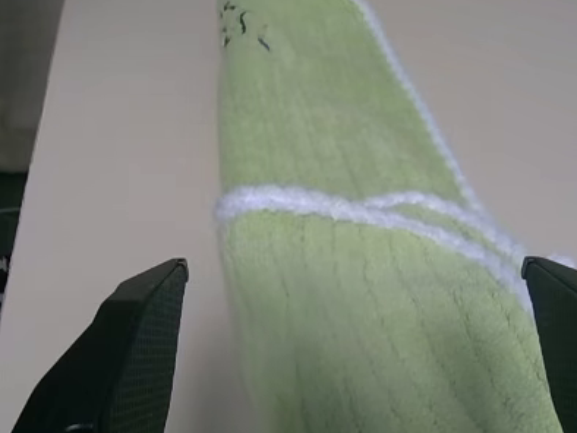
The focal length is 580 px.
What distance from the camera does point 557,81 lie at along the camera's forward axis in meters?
0.35

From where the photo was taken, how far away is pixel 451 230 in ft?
0.82

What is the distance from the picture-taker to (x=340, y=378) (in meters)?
0.20

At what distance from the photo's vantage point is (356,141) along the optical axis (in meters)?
0.29

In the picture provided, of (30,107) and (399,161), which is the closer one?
(399,161)

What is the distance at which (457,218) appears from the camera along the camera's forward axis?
0.26 m

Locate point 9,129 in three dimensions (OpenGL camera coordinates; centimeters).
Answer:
(-66.1, 20.6, -139.7)

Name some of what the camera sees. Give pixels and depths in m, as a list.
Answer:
- towel (390, 362): 0.206 m

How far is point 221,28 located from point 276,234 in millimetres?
177

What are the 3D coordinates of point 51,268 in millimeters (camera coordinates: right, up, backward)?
(-90, -20, -223)

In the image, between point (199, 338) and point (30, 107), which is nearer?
point (199, 338)

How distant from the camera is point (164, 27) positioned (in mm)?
364

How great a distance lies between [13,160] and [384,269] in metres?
1.30

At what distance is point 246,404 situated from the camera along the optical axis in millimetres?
192

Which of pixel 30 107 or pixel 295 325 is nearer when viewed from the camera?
pixel 295 325

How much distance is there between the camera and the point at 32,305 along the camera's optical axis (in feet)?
0.69

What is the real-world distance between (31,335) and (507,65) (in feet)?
1.01

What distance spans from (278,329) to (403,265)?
0.06m
